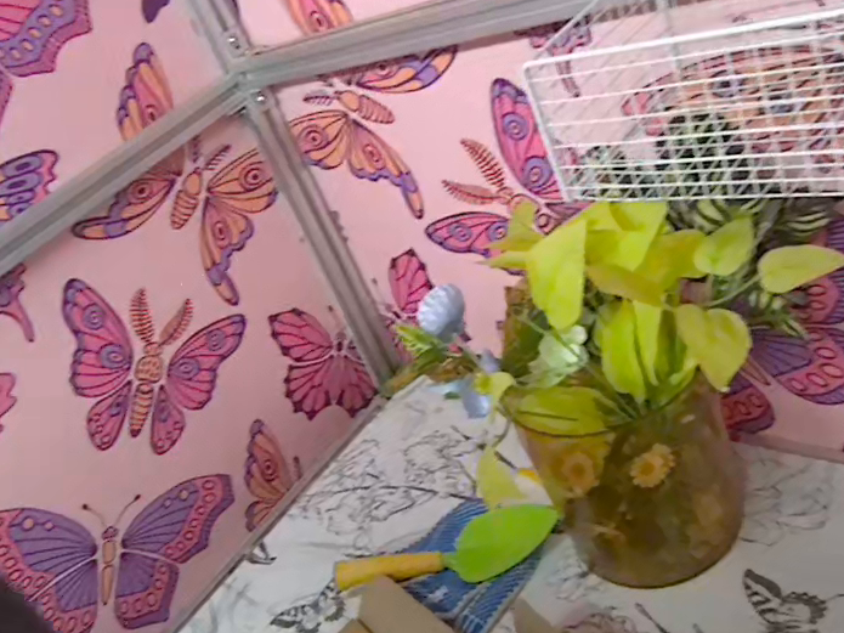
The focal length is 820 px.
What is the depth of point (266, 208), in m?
0.97
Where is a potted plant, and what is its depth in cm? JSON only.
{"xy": [644, 290], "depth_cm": 50.4}
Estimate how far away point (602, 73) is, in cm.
63.2
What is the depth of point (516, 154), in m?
0.74
